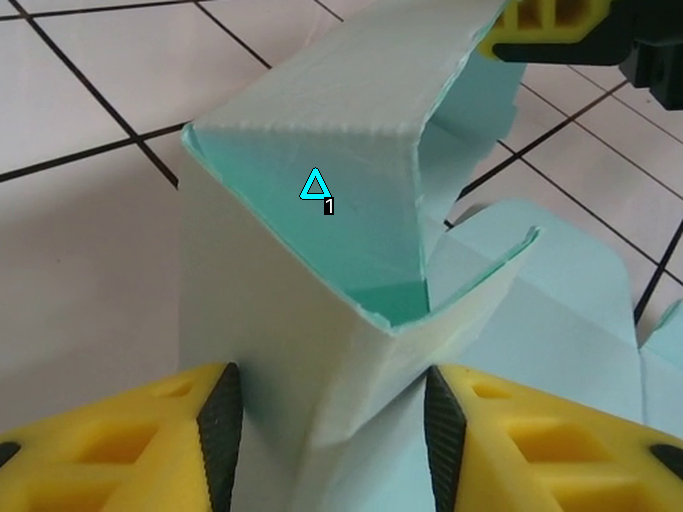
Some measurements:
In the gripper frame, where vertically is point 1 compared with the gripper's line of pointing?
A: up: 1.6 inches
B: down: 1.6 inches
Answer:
A
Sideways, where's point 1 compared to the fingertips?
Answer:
Left: 0.1 inches
